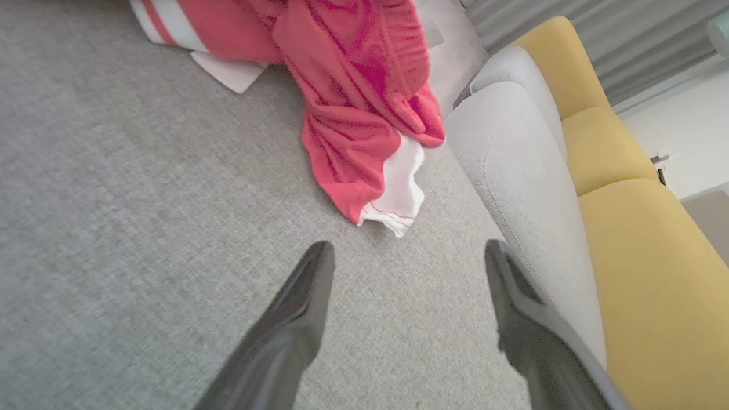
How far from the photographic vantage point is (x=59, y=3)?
14.2 centimetres

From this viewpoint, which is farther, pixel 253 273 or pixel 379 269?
pixel 379 269

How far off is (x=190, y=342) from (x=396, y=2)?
14.6 cm

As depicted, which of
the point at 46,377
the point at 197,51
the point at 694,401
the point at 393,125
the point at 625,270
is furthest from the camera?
the point at 625,270

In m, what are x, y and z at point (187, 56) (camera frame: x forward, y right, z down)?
(0.174, -0.075, -0.063)

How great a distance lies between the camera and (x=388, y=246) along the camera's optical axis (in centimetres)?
22.1

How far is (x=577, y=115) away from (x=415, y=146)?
8.791 ft

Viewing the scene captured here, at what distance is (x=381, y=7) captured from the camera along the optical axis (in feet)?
0.526

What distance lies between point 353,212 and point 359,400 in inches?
3.54

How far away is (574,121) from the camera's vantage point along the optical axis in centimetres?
235.8

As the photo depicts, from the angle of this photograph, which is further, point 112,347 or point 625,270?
point 625,270

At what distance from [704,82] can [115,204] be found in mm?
3513

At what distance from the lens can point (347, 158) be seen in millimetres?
200

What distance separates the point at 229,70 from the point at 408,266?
139 mm

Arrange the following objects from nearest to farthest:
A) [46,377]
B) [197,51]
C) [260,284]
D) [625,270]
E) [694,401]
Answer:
[46,377] → [260,284] → [197,51] → [694,401] → [625,270]

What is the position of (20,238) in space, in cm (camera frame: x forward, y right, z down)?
(10.9, -9.2, 0.9)

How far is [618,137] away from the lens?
1799mm

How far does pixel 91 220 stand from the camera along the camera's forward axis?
0.403 feet

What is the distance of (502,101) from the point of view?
3.622 feet

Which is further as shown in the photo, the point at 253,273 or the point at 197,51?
the point at 197,51

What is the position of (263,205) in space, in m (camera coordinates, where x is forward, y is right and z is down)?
(0.169, -0.042, 0.000)

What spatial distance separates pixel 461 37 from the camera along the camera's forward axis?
2638 millimetres

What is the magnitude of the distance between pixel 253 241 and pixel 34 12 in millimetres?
104
